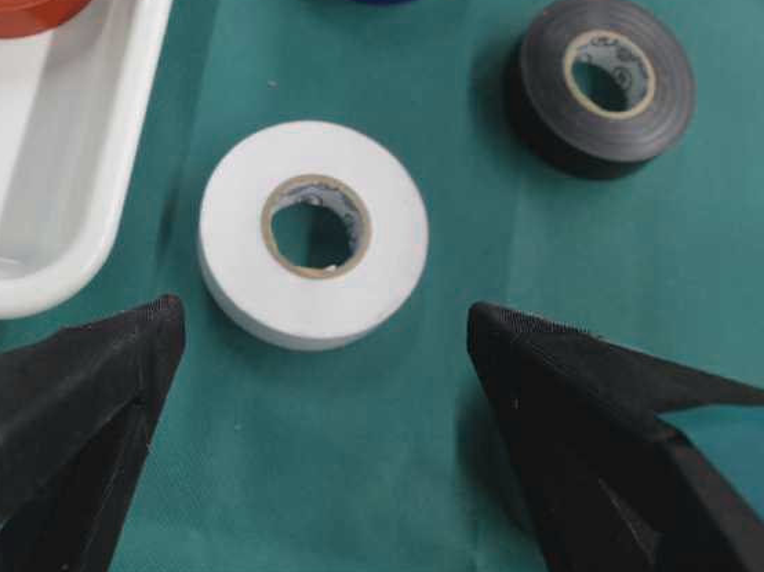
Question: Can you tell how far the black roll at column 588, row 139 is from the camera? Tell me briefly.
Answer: About 12.3 in.

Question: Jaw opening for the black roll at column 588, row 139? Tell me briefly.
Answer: Approximately 2.6 in.

